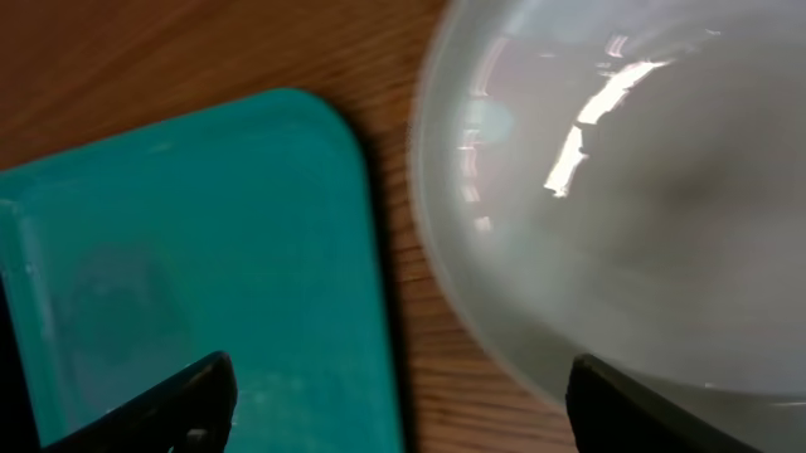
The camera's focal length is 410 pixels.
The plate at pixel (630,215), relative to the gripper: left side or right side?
Right.
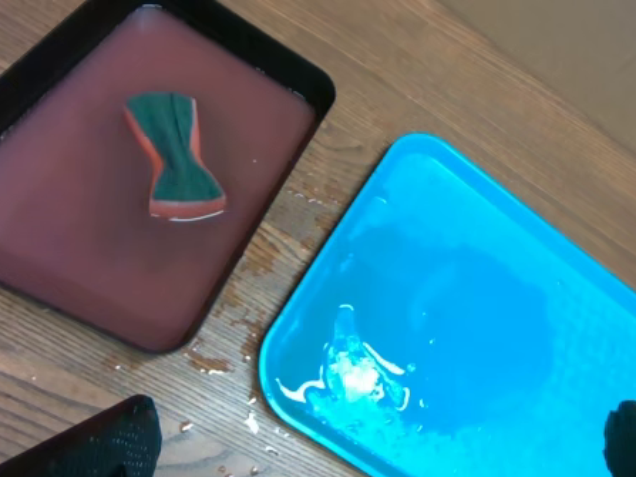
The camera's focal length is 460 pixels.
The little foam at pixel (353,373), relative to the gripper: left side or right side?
Left.
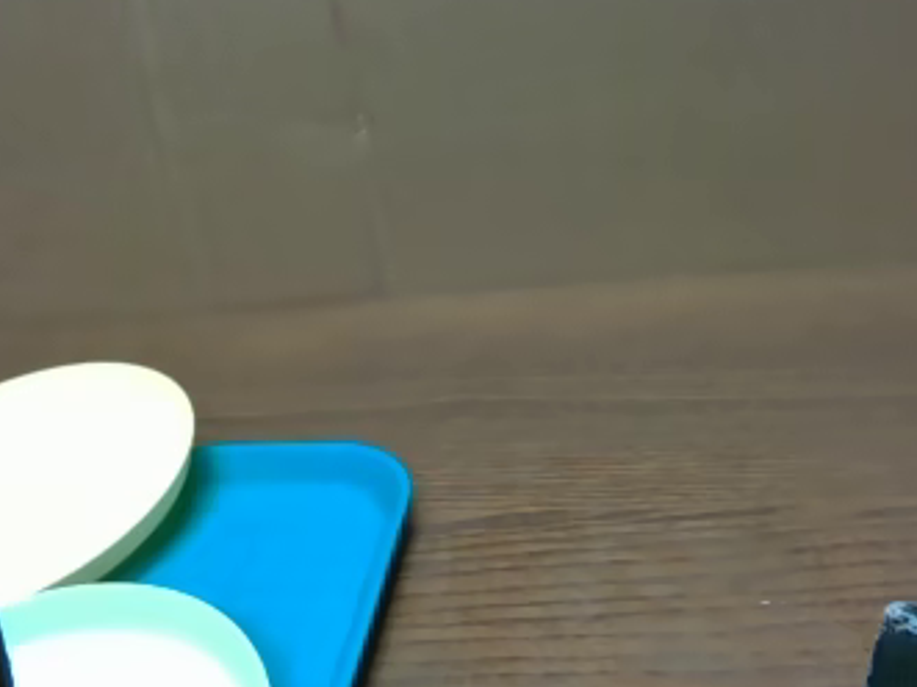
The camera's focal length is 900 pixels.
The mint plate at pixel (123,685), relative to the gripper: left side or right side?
Left.
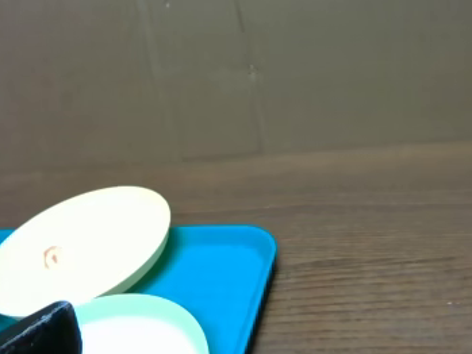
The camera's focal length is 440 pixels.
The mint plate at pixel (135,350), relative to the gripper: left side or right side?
Left.
